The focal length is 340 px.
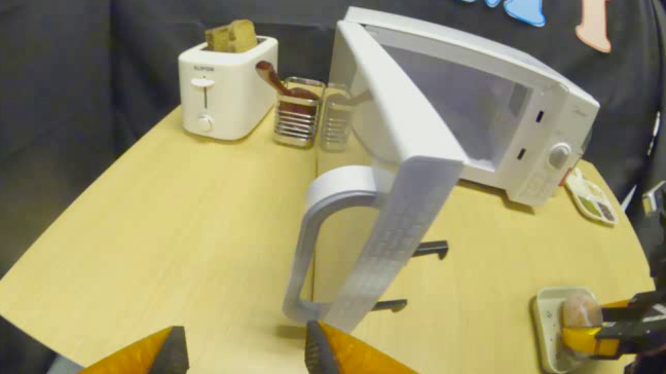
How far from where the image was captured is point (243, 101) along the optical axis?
522 mm

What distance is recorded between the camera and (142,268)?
317 millimetres

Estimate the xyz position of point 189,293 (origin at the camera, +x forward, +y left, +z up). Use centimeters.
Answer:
(31.0, 14.8, -13.1)

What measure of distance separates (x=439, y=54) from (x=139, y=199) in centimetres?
49.8

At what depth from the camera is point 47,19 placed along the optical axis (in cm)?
44.9

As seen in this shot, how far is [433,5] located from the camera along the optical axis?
77.1 cm

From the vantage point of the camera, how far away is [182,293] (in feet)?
1.01

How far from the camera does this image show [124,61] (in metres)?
0.77

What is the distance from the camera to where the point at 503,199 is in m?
0.59

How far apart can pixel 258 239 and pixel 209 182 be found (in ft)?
0.47

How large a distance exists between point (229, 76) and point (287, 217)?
27.1 centimetres

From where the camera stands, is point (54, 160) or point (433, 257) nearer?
point (433, 257)

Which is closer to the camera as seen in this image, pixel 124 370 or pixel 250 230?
pixel 124 370

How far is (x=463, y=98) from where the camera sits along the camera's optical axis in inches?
23.49

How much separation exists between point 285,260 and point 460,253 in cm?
26.0

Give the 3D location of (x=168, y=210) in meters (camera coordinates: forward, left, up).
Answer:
(0.402, 0.221, -0.036)

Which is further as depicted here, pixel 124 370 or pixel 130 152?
pixel 130 152

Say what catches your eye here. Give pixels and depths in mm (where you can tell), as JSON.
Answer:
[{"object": "plate", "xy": [548, 336]}, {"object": "white microwave", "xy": [494, 116], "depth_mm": 571}, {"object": "bun", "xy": [580, 310]}, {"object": "white toaster", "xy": [225, 86], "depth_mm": 491}]
